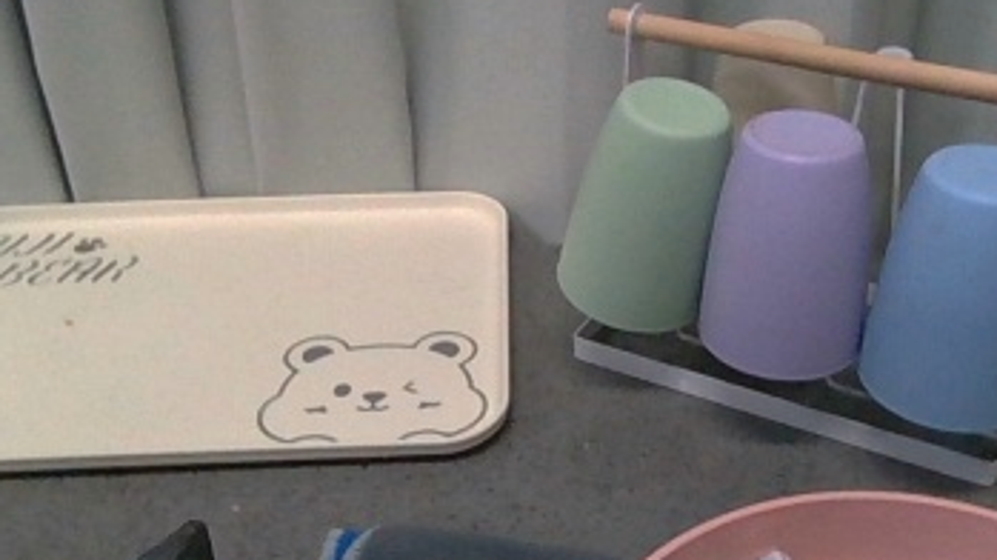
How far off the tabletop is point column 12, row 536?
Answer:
0 millimetres
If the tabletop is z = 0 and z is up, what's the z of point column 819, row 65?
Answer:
168 millimetres
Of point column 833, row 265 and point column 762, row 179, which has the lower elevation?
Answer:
Point column 833, row 265
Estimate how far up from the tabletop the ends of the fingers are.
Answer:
278 millimetres
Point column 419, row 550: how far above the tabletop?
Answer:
21 millimetres
